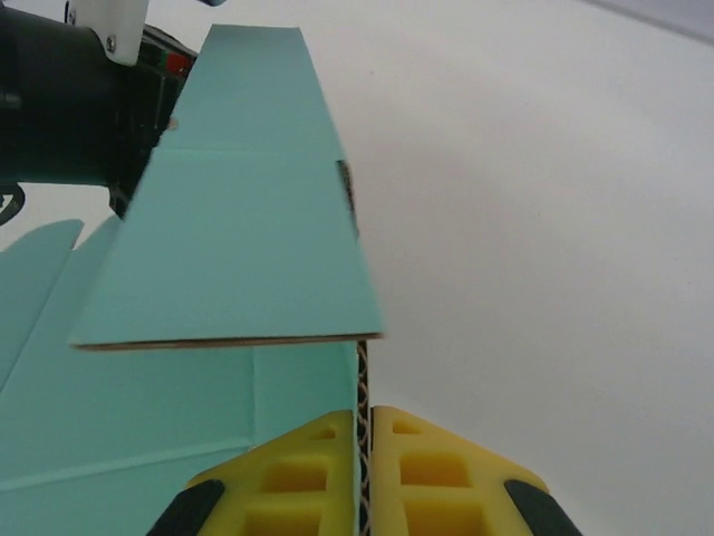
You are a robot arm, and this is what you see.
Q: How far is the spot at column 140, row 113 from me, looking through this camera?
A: 6.7 in
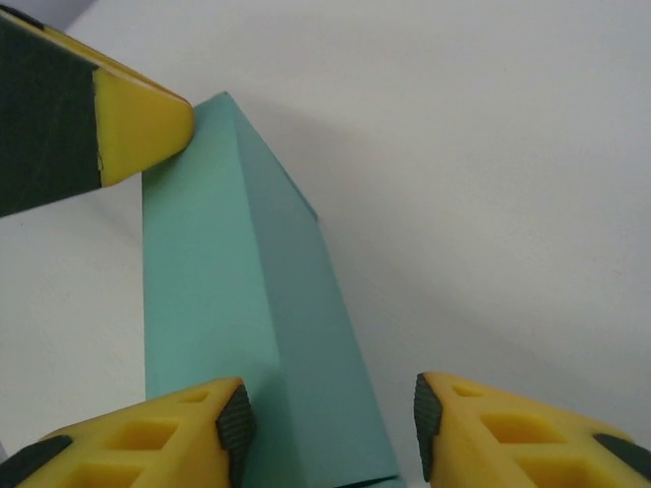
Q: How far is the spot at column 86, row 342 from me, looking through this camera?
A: 10.5 in
